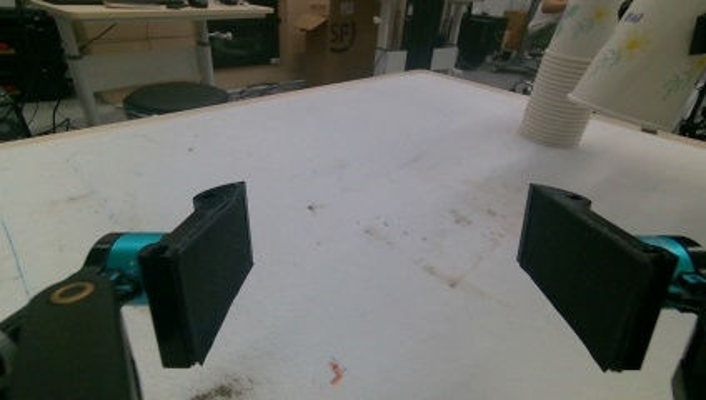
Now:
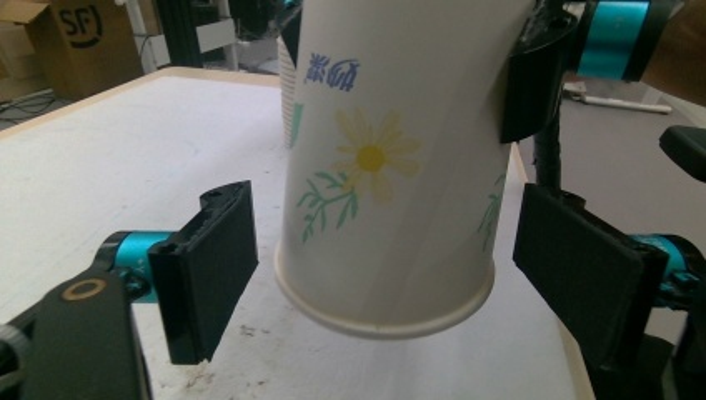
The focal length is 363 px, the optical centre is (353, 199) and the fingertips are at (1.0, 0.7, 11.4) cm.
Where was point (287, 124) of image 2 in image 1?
[528, 116]
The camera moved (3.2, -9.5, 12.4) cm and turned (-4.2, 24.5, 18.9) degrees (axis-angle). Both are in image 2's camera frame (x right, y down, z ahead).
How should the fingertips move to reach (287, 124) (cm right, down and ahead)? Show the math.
In image 1: (528, 116)
Lens distortion: small
Corrected for the turn = (528, 116) rotated by (4.2, -24.5, -18.9) degrees = (328, 71)
Shift in y = 71 - 124 = -53 px
Pixels from centre = 71 - 199 = -128 px
Depth = (focal length × move down - pixels from centre × move ahead) / shift = (363 × (-9.5) - (-128) × 12.4) / (-53) = (-3448.5 - (-1587.2)) / (-53) = -1861.3 / (-53) = 35.1 cm
Right of the camera = (x - centre x) × depth / focal length = (287 - 353) × 35.1 / 363 = -6.4 cm
Down from the camera = (y - centre y) × depth / focal length = (124 - 199) × 35.1 / 363 = -7.3 cm
Offset = (right, down, depth) - fingertips = (-6.4, -7.3, 35.1) - (1.0, 0.7, 11.4) = (-7.4, -8.0, 23.7) cm
Between the fingers? no
